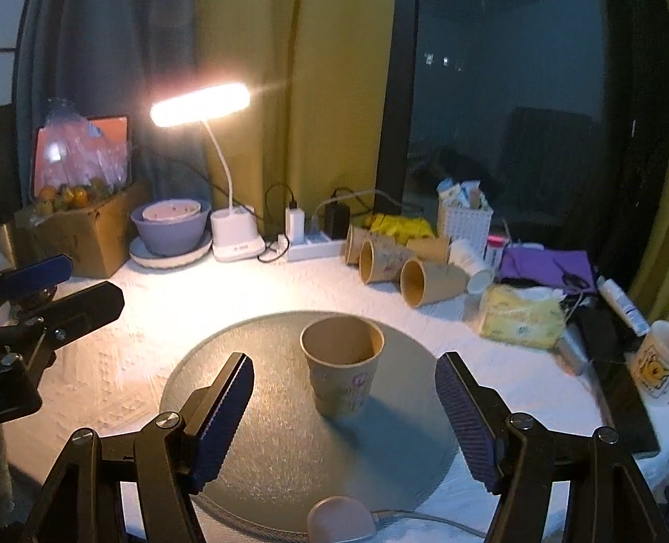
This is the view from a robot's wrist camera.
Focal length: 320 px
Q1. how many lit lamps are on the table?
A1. there is one lit lamp.

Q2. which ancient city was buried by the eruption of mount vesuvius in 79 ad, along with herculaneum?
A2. pompeii

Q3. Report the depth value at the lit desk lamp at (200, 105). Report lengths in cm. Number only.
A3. 39.3

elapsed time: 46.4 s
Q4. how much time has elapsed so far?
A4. 46.4 s

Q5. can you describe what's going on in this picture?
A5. a robot gripper is reaching over a table with a white cover, where a paper cup stands upright on a round mat. behind it are a glowing lamp, some tipped-over cups, a bag of fruit on a cardboard box and other clutter. there are grey and yellow curtains and a dark window at the back.

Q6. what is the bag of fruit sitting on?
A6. a cardboard box

